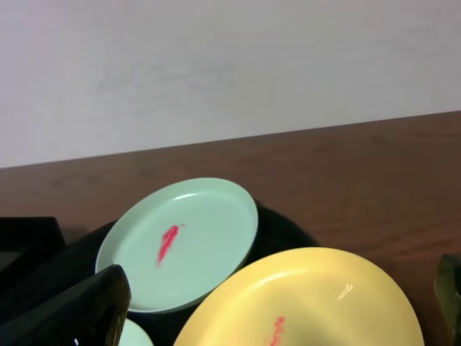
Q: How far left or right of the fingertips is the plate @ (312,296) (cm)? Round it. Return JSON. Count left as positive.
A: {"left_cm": -3}
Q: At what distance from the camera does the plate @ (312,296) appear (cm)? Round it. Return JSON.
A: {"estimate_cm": 26}
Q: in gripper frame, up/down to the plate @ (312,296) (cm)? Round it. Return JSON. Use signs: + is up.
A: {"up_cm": -13}
